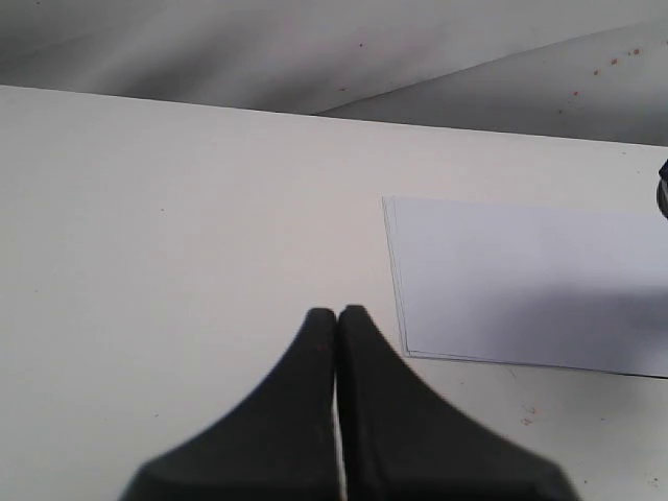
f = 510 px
- So is the paper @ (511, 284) left of the fingers, or right of them?
= right
- Give the along-axis distance from the fingertip plane to the paper. Report lengths in millimetres. Leave out the unit.
= 276
